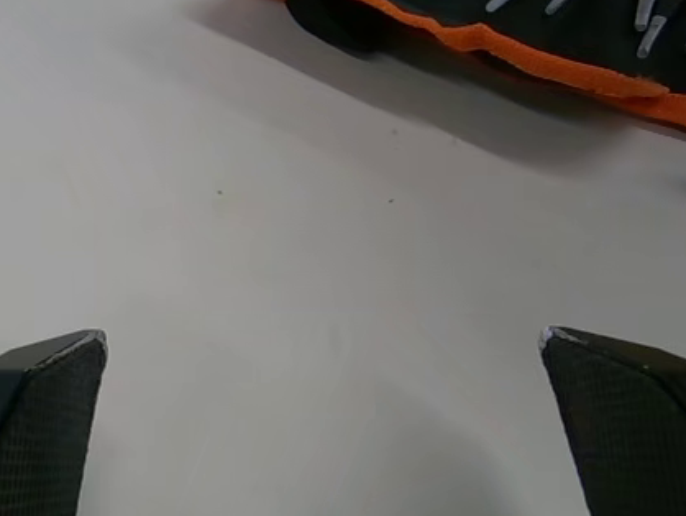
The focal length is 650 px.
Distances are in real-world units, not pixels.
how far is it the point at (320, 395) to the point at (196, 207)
0.063 m
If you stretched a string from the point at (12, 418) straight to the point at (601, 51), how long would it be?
0.214 m
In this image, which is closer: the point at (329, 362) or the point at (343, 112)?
the point at (329, 362)
